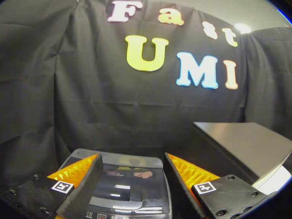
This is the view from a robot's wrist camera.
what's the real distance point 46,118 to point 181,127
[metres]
0.958m or so.
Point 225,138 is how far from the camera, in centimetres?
28.4cm, roughly.
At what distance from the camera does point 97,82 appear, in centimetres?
About 77.9cm from the camera.
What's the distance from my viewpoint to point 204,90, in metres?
The camera is 0.924m from point 204,90.
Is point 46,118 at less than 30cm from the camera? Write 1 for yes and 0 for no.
0
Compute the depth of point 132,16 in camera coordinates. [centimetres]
I'd say 75.1cm.
